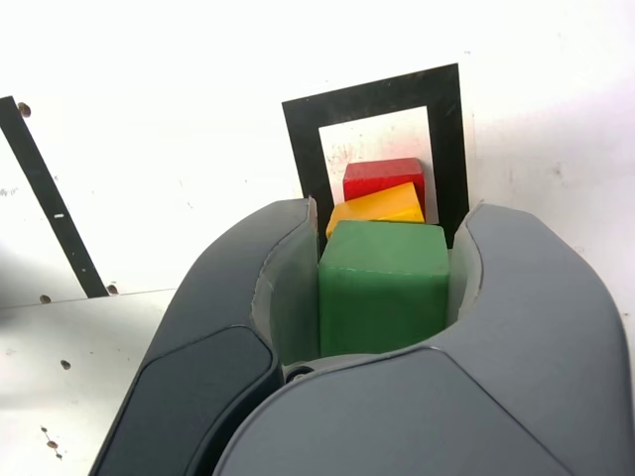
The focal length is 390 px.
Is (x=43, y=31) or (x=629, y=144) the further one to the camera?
(x=43, y=31)

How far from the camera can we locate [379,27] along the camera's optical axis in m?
0.201

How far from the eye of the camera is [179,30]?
0.216 m

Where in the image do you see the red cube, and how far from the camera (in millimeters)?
(381,178), 192 millimeters

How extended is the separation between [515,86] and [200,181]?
19.0 cm

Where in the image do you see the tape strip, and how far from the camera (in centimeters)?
(51,198), 27.2 centimeters

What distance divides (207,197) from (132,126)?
2.51 inches

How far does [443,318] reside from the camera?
4.52 inches

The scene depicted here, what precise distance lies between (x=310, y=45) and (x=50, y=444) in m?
0.447

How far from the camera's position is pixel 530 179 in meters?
0.219

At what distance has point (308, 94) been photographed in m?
0.219

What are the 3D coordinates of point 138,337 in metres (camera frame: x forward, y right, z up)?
(0.312, -0.142, -0.080)

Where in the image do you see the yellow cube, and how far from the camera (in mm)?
(381, 204), 176 mm

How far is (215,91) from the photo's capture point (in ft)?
0.742

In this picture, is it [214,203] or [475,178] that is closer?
[475,178]

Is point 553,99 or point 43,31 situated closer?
point 553,99

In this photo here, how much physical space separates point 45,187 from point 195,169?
0.116m

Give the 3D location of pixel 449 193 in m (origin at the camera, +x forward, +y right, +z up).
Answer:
(0.230, 0.080, 0.027)

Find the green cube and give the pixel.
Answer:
(381,289)

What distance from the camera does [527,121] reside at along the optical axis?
0.682ft

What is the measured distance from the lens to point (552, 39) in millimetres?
192
